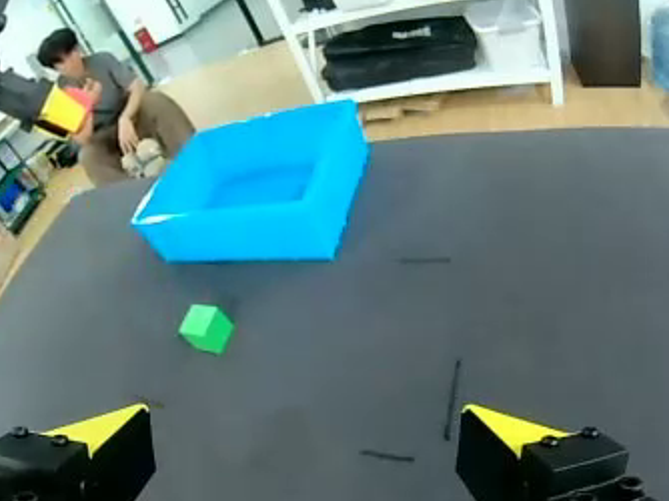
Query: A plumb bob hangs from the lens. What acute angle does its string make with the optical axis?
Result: 47 degrees
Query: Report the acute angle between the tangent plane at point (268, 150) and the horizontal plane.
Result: 84 degrees
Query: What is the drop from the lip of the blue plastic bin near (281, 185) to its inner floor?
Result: 7 centimeters
